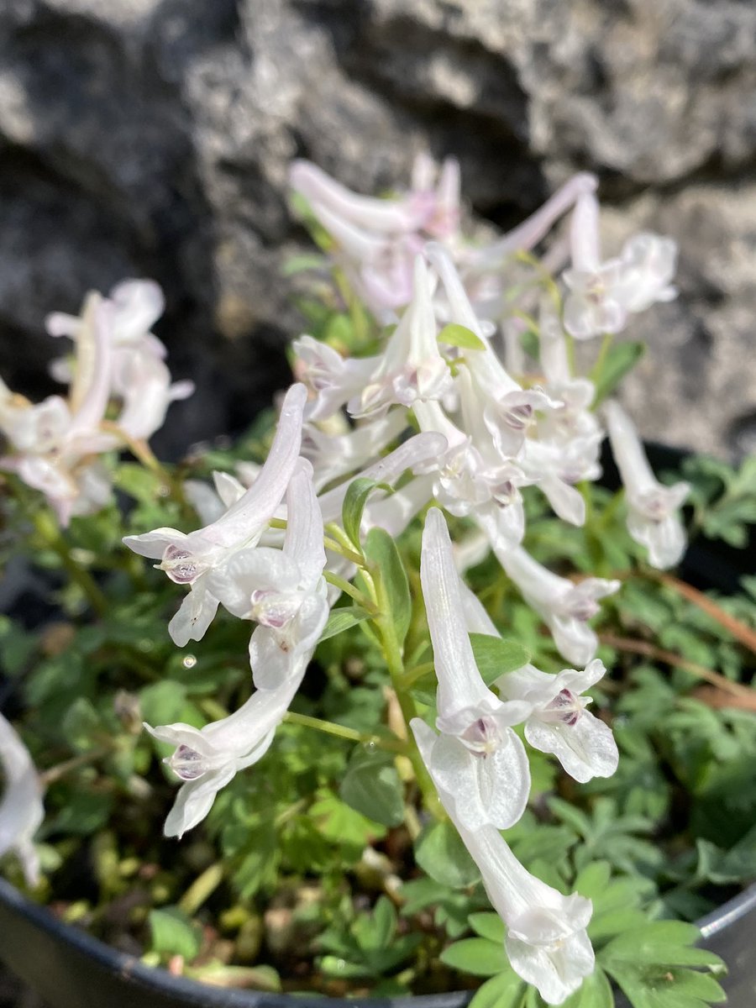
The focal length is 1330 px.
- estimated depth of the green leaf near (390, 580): 9.6 cm
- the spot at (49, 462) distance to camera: 12.9 cm
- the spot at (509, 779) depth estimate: 8.8 cm
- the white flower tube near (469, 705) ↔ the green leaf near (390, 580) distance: 1.2 cm
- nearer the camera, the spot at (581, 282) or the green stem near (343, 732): the green stem near (343, 732)
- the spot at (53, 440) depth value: 12.9 cm
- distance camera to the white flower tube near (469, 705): 8.9 cm
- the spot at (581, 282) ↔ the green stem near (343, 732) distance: 5.1 cm
